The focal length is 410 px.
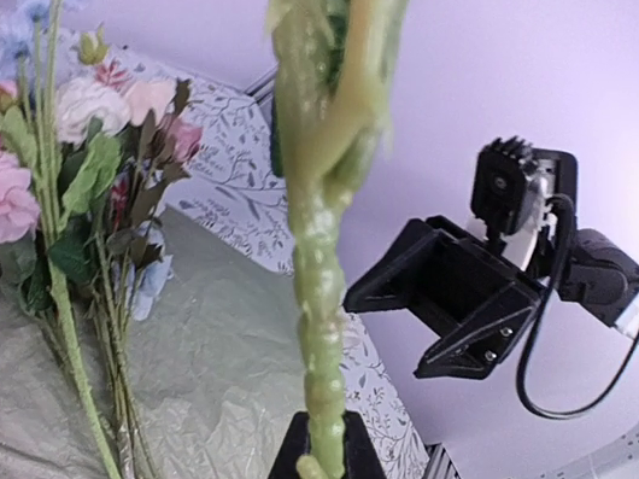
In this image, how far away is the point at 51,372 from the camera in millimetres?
225

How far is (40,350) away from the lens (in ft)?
0.740

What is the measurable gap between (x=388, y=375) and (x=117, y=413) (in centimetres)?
49.9

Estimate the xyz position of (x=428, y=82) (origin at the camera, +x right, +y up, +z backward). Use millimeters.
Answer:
(178, 254, -620)

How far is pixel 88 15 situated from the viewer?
1.283 ft

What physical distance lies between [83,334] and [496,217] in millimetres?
288

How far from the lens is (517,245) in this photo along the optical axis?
0.260m

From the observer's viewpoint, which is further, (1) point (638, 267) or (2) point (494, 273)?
(1) point (638, 267)

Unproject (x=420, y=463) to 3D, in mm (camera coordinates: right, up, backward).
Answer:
(153, -348, -559)

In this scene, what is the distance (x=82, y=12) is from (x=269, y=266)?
39.4cm

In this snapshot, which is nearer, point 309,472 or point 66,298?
point 309,472

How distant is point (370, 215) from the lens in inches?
26.64

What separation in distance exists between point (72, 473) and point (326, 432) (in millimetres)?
230

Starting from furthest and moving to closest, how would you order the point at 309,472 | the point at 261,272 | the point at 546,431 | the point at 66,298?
the point at 546,431, the point at 261,272, the point at 66,298, the point at 309,472

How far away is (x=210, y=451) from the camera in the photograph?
0.946 ft

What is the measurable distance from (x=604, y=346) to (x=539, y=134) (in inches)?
13.86

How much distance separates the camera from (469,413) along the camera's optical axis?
24.89 inches

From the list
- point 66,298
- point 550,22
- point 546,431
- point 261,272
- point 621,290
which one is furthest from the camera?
point 546,431

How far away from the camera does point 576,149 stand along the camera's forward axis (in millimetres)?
525

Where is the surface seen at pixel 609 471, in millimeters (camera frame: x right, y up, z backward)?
(313, -257, -322)

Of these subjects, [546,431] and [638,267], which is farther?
[546,431]

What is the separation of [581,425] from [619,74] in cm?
57.2

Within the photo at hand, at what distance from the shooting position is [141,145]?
0.296 meters
